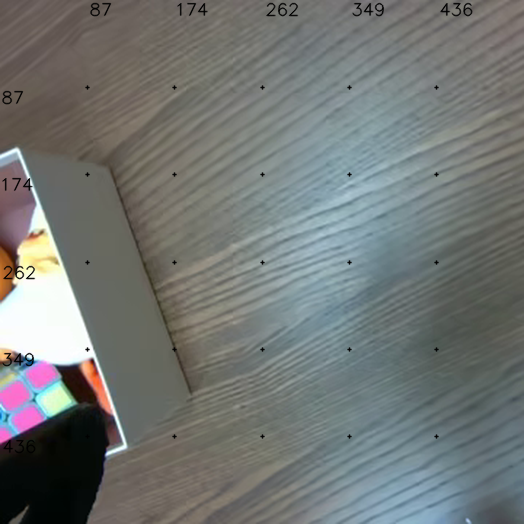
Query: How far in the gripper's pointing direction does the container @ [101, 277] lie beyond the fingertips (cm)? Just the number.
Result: 20.2
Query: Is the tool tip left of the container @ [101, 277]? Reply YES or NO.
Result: NO
